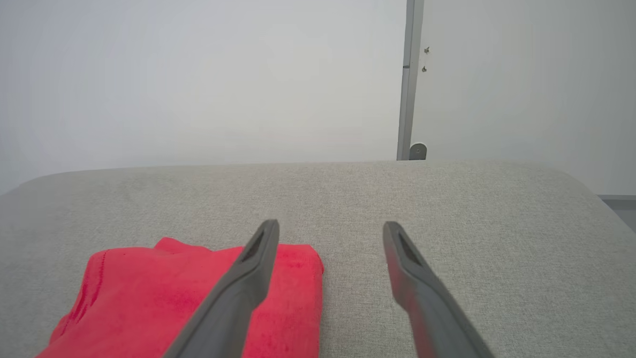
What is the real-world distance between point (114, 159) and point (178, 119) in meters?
0.261

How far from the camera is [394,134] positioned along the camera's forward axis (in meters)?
0.628

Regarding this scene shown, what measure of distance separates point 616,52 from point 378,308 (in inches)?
29.13

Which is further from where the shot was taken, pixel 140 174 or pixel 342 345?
pixel 140 174

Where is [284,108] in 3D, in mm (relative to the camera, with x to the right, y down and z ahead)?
(-79, -166, 627)

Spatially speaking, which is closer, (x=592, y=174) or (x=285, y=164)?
(x=285, y=164)

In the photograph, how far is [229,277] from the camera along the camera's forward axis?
76mm

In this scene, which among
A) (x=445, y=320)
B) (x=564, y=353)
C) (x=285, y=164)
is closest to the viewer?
(x=445, y=320)

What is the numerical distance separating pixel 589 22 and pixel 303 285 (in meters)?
0.734

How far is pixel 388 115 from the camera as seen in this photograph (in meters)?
0.600

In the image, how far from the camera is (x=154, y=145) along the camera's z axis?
730 mm

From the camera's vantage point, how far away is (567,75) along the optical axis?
1.764 ft

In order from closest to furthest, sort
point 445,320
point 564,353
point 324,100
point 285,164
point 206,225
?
point 445,320 < point 564,353 < point 206,225 < point 285,164 < point 324,100

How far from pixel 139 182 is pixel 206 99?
271 millimetres

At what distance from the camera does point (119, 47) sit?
586 millimetres

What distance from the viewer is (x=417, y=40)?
0.524m

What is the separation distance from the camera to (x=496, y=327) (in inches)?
7.73

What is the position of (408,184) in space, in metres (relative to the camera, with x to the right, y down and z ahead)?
(0.126, 0.008, 0.363)

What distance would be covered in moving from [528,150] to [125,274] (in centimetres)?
83.9

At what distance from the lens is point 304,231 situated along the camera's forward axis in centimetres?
29.9

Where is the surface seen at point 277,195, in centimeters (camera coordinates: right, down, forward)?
(-5.5, 2.2, 36.4)

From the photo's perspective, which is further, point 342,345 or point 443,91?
point 443,91

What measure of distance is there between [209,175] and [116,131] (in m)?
0.475
